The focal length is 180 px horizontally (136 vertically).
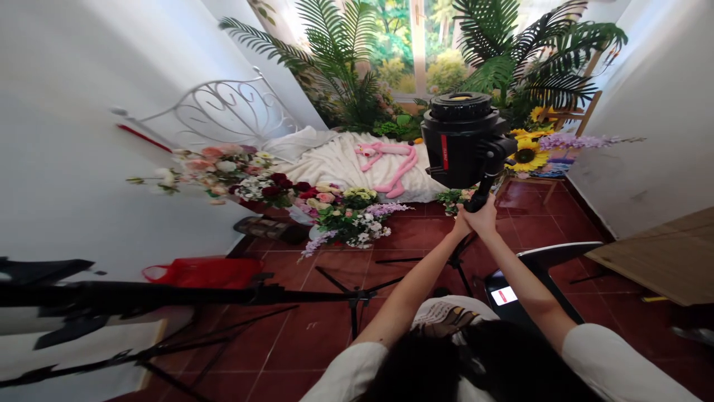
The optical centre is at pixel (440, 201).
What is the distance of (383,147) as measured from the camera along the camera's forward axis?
2.03 metres

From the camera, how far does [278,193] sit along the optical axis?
43.16 inches

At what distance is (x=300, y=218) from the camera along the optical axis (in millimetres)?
2066

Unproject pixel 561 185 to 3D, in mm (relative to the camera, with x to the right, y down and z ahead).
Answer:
(1841, -325, 2722)

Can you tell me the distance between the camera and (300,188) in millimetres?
1137

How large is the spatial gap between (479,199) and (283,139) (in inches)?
104.73

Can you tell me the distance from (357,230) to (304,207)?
516mm

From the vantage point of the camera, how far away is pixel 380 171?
5.852 ft

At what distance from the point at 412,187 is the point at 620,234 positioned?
231.1 cm

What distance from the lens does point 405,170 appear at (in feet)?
5.36

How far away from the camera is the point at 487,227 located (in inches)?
16.00

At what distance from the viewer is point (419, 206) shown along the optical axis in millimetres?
2040

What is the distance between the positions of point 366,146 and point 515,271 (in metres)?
2.08

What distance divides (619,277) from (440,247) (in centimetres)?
239.4

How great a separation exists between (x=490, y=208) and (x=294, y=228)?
211.8cm

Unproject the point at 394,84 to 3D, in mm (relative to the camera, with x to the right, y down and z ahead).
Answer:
(-585, -1928, 2213)

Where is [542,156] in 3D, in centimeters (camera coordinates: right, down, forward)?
(60.7, -35.4, 107.5)

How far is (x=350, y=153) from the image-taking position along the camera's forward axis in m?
2.03
